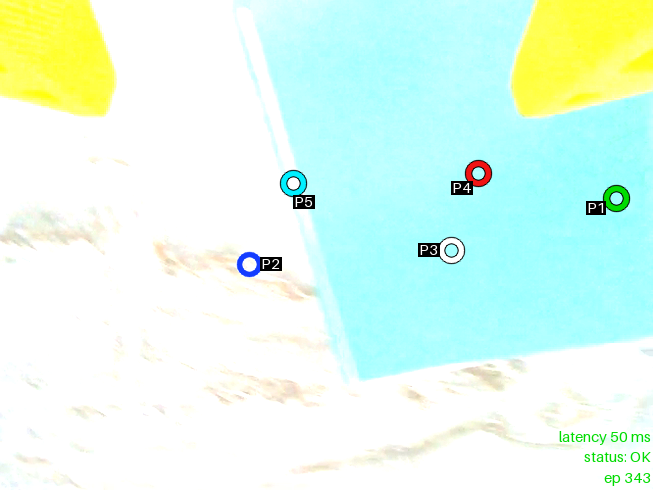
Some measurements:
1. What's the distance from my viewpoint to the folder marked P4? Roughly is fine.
Looks like 28 centimetres.
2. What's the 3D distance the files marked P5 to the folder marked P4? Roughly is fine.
About 13 centimetres.
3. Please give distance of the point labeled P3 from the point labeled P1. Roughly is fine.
Close to 12 centimetres.
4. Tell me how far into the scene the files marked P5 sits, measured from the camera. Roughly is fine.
Maybe 29 centimetres.
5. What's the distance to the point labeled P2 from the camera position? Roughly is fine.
It's 31 centimetres away.
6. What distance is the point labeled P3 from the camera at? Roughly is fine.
I'd say 30 centimetres.
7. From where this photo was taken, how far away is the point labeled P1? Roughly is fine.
28 centimetres from the camera.
